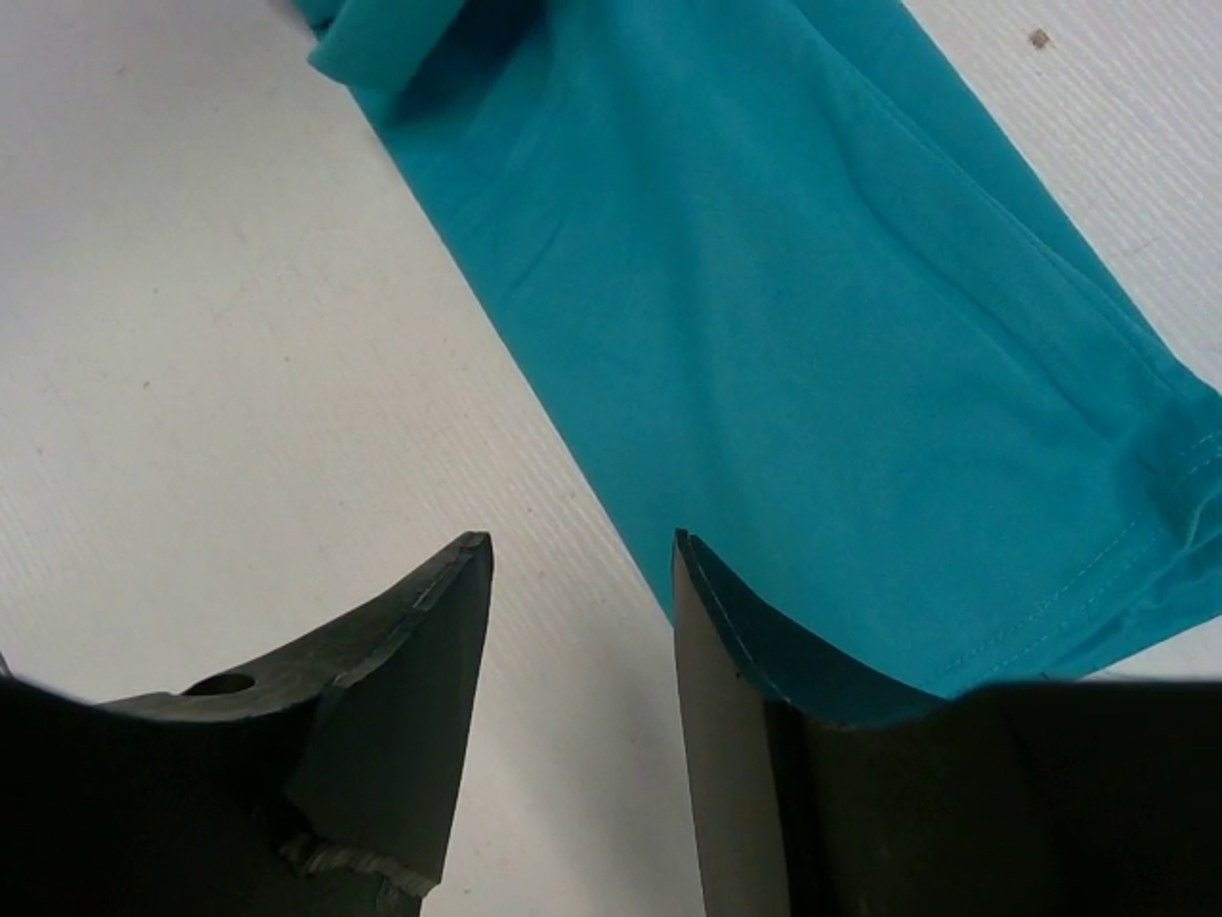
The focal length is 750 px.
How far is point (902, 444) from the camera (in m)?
0.24
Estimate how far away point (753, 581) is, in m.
0.25
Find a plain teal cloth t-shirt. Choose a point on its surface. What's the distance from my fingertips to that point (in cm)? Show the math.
Where the fingertips would meet: pixel (579, 553), depth: about 14.9 cm
Plain teal cloth t-shirt: pixel (812, 329), depth: about 24.6 cm
Ahead = object depth - fingertip depth = 24.6 - 14.9 = 9.7 cm
Right of the fingertips: about 7.2 cm
Down from the fingertips: about -6.3 cm
Total distance = sqrt(ahead^2 + right^2 + down^2) = sqrt(9.7^2 + 7.2^2 + (-6.3)^2) = 13.6 cm
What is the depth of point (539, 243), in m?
0.28
